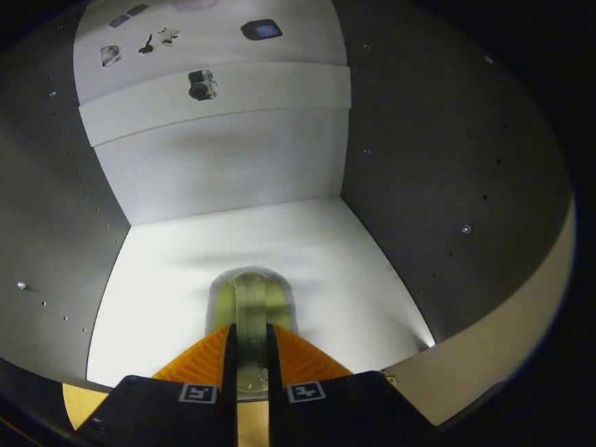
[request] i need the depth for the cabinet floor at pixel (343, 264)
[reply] Approx. 25 cm
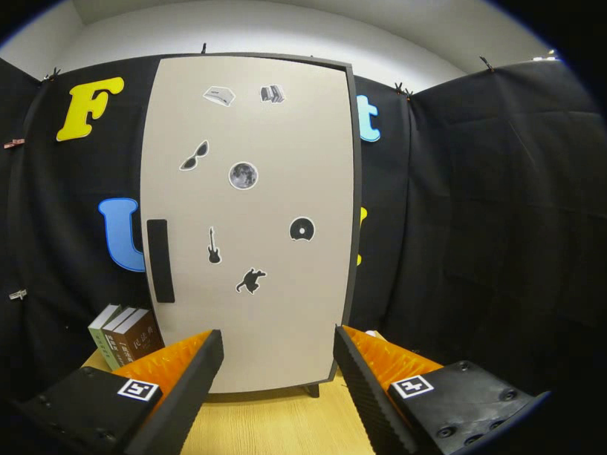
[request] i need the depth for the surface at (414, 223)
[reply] Approx. 123 cm
